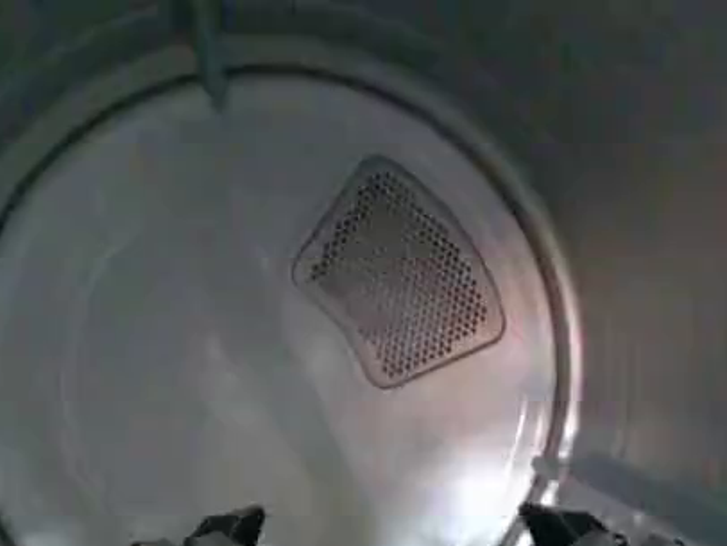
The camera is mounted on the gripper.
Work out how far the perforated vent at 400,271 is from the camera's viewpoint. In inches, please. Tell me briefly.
The depth is 23.8 inches.

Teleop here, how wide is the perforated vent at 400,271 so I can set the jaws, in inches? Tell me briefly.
Around 6.3 inches, I'd say.

